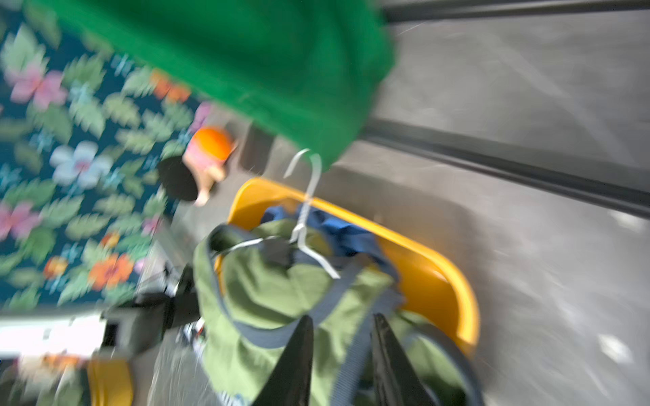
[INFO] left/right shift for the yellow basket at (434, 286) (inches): right by 4
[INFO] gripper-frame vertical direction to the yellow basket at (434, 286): down
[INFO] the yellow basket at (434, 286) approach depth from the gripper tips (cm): 13
